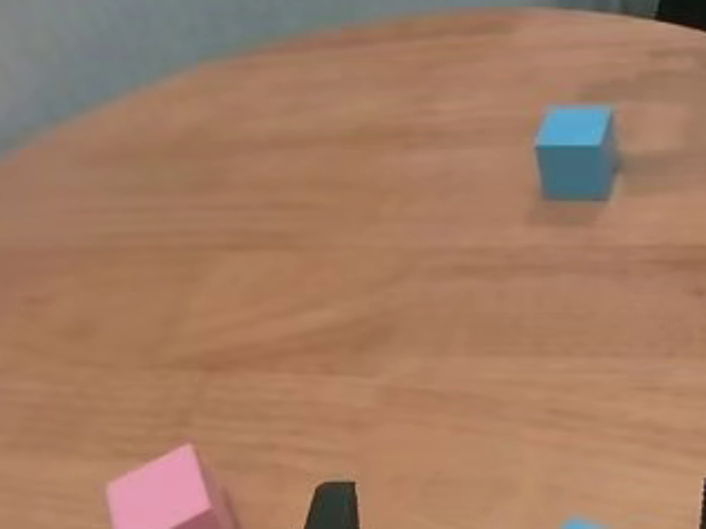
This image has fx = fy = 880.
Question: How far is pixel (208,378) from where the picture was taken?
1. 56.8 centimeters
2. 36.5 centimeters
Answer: 2

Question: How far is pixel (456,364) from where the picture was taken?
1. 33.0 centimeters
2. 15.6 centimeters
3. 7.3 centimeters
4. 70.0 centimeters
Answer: 1

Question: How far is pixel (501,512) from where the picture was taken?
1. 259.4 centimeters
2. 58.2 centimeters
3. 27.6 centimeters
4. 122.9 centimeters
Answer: 3

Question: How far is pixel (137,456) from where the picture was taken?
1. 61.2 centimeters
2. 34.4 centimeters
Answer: 2

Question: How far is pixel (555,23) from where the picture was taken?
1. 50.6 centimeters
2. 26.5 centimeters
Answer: 1

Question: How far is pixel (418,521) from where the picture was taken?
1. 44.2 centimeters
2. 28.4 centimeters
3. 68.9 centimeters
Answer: 2

